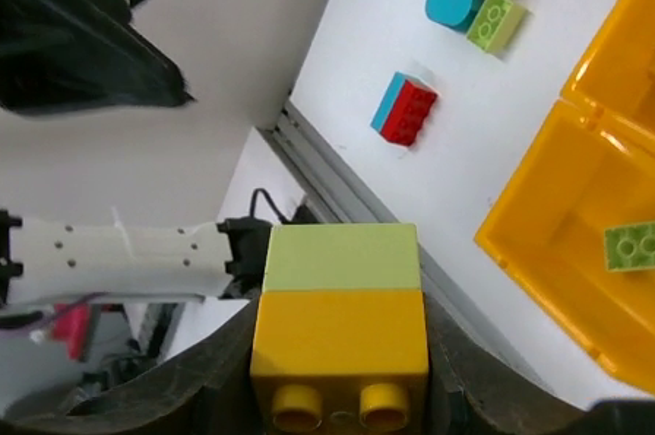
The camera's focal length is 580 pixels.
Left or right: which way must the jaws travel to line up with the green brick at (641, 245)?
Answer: Pretty sure it's right.
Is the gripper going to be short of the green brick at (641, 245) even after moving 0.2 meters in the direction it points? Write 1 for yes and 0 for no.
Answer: 0
